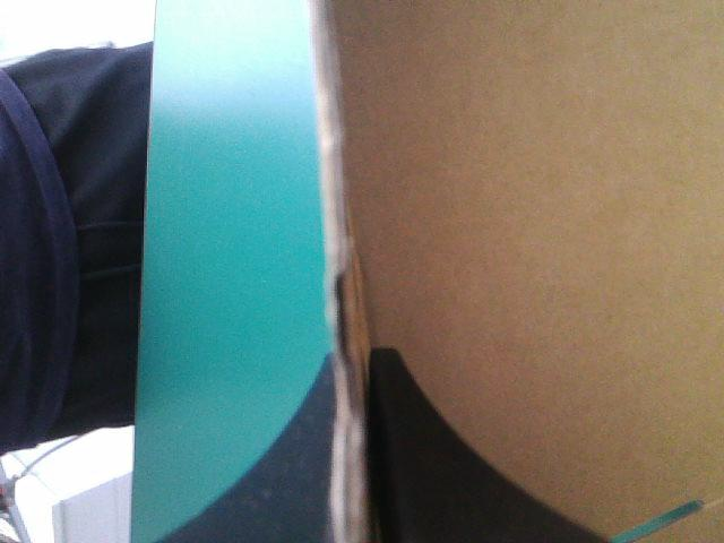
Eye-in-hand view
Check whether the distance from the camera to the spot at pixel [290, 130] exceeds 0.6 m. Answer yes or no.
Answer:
No.
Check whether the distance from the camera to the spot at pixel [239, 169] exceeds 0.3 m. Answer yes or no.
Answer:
Yes.
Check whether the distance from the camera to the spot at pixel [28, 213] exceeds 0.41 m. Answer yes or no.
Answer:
Yes.
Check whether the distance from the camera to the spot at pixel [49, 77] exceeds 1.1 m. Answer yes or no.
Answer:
No.
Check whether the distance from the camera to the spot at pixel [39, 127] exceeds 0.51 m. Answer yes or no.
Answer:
Yes.
